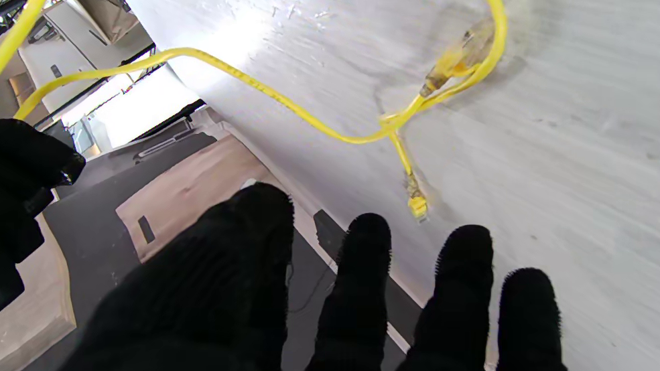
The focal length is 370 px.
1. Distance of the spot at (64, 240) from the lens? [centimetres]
73.9 centimetres
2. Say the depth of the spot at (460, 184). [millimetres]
247 millimetres
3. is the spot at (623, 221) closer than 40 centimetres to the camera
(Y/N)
Y
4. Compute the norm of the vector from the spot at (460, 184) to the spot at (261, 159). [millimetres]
524 millimetres
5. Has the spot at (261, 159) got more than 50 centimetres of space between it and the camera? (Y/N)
Y
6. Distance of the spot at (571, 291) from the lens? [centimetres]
22.9 centimetres
